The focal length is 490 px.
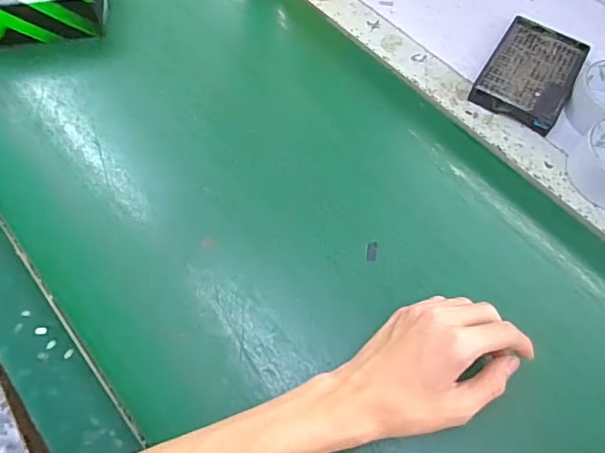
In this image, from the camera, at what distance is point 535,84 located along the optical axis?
50.5 cm

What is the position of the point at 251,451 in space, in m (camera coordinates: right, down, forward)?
(-0.031, 0.140, 0.329)

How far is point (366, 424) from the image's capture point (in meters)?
0.335

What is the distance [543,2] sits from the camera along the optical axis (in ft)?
1.923

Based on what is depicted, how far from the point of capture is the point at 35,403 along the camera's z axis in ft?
1.272

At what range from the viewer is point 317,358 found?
404 mm

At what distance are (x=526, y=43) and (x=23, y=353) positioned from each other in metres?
0.575

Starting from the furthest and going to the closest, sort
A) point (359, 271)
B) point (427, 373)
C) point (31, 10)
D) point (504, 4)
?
point (504, 4) → point (31, 10) → point (359, 271) → point (427, 373)

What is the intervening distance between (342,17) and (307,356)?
390mm

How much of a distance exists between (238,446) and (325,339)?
10.9 centimetres

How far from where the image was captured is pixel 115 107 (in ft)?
1.665

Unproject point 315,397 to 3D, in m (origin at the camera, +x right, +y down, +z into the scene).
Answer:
(0.009, 0.115, 0.349)

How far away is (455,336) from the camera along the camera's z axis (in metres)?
0.329

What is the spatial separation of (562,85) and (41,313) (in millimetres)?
540

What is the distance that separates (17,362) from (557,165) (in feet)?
1.666

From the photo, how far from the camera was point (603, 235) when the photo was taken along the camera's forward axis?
1.469ft

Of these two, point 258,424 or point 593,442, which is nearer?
point 258,424

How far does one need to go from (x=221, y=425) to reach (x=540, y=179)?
1.185ft

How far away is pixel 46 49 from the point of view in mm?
535

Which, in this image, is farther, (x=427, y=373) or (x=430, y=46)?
(x=430, y=46)

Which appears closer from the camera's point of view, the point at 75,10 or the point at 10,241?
the point at 10,241

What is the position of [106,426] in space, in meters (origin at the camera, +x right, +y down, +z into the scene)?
(-0.142, 0.144, 0.383)

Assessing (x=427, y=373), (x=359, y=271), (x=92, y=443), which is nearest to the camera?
(x=427, y=373)
